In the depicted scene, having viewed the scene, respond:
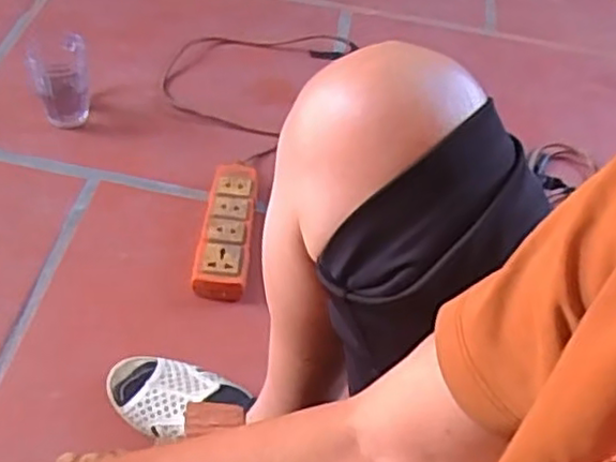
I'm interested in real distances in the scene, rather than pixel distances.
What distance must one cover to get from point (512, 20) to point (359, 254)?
106.1 cm

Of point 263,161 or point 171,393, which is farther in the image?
point 263,161

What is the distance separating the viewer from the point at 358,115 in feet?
1.174

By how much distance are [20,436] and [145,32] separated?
2.331 ft

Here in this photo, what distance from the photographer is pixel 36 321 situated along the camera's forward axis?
73.7cm

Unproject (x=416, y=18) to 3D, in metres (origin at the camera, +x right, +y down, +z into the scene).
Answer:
(0.186, -0.372, 1.260)

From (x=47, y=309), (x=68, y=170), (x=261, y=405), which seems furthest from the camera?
(x=68, y=170)

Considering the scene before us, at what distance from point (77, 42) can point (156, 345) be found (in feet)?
1.508

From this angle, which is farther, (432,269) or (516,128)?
(516,128)

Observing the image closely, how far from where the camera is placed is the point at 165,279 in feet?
2.698

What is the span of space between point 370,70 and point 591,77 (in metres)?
0.996

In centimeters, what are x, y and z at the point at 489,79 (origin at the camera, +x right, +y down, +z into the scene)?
(29.4, -24.8, 119.6)

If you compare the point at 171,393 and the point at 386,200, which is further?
the point at 171,393

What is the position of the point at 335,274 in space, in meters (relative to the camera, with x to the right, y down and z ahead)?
(0.015, 0.024, 0.391)

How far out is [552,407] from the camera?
0.890ft

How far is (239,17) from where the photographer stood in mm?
1207

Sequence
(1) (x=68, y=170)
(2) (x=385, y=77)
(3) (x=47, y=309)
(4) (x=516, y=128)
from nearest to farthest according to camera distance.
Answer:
1. (2) (x=385, y=77)
2. (3) (x=47, y=309)
3. (1) (x=68, y=170)
4. (4) (x=516, y=128)

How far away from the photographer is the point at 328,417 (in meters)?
0.385

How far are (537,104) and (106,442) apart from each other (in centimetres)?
84.5

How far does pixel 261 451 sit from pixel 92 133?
720 millimetres

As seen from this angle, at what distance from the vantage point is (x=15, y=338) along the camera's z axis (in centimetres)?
73.3

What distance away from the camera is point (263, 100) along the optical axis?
1.072 m

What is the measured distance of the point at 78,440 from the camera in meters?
0.696
